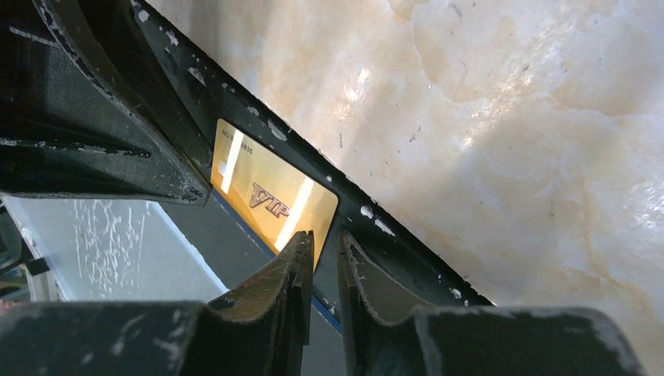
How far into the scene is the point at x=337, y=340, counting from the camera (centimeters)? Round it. 17 cm
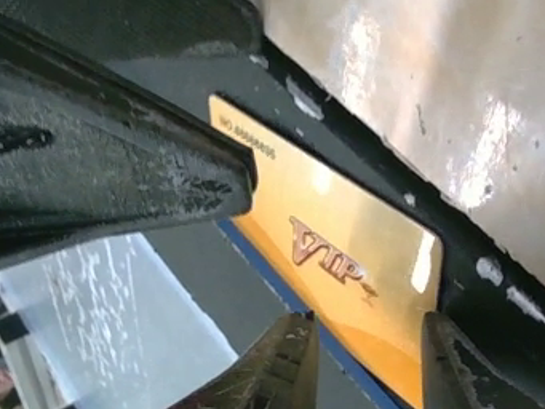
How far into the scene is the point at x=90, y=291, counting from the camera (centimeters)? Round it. 40 cm
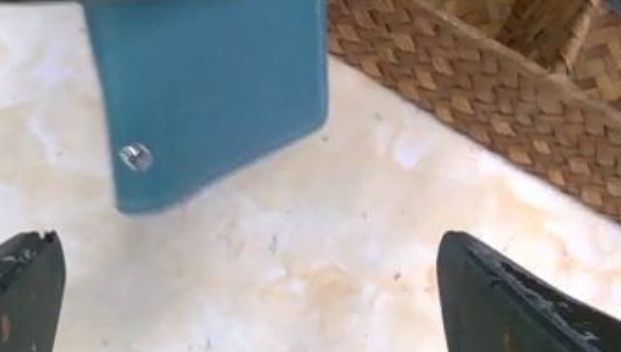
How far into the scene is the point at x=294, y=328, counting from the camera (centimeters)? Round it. 31 cm
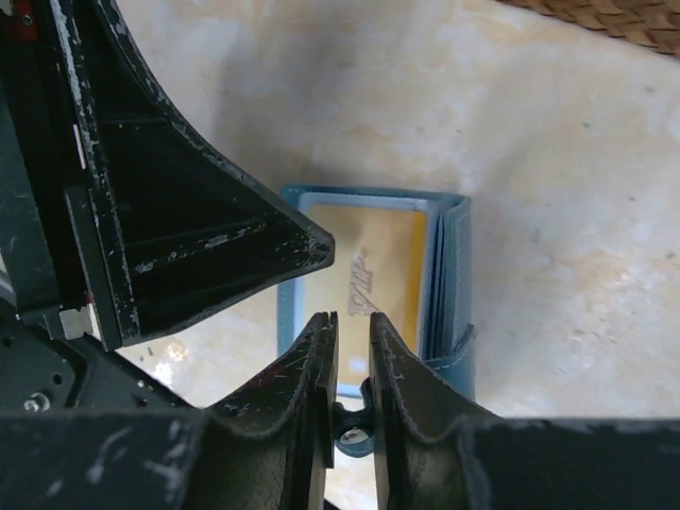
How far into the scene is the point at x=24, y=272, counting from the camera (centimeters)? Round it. 12 cm
